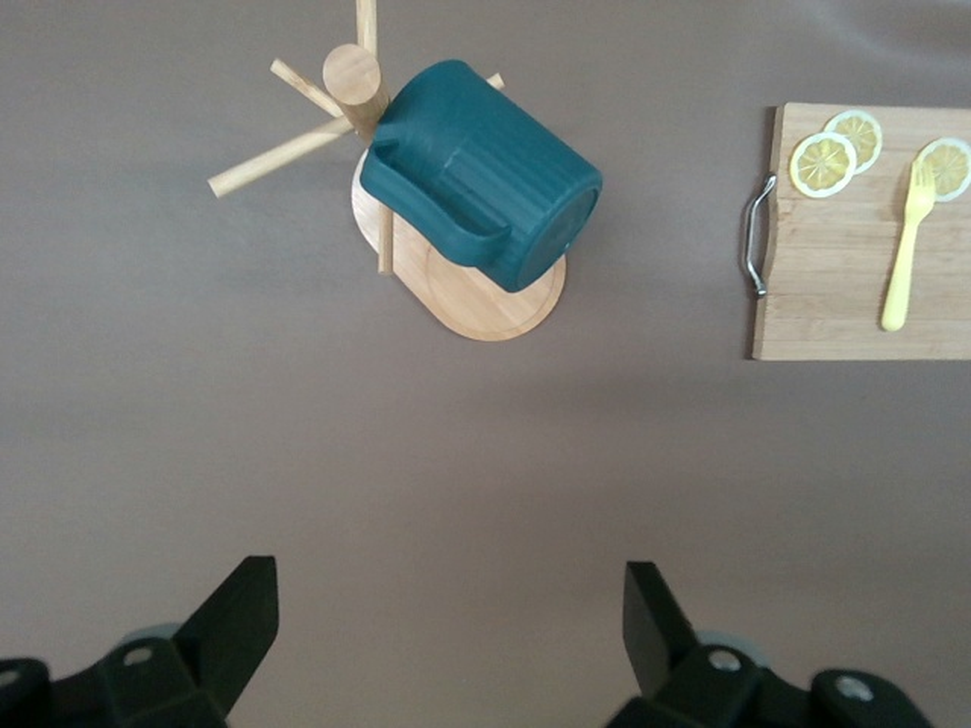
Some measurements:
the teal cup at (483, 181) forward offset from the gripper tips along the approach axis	11.7 centimeters
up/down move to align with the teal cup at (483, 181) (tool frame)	up: 13.9 centimeters
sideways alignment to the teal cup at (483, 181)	right: 0.7 centimeters
